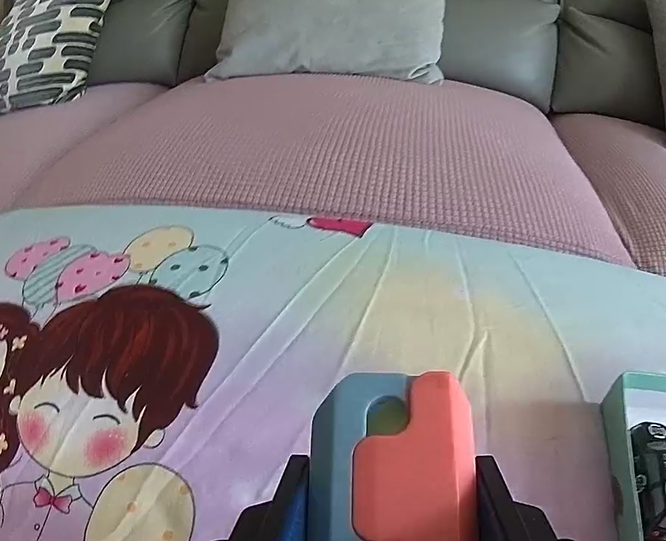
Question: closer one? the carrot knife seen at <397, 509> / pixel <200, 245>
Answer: The carrot knife seen at <397, 509>, by the look of it.

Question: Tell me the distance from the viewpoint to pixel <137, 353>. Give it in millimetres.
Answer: It's about 257 millimetres away.

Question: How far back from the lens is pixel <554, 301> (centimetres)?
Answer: 29.3 centimetres, roughly.

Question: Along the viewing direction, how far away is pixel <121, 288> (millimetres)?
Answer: It's about 303 millimetres away.

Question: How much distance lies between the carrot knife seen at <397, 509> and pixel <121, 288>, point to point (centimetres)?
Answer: Around 27.6 centimetres, point to point.

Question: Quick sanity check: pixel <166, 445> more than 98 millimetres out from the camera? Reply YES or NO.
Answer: YES

